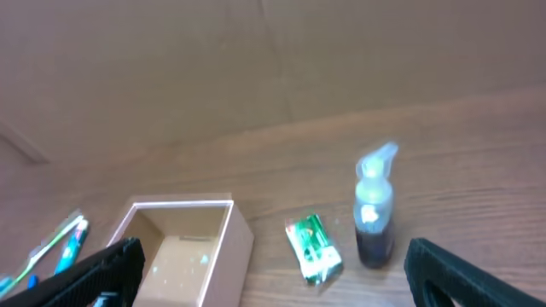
Determine the 3D coordinates of the bottle in the camera frame, defined as x right, y down, z forward, and express them in centimetres.
=> (12.0, 8.6, 31.9)
Give the position of the green soap bar in the camera frame (x right, y down, z forward), in centimetres.
=> (6.8, 14.7, 38.2)
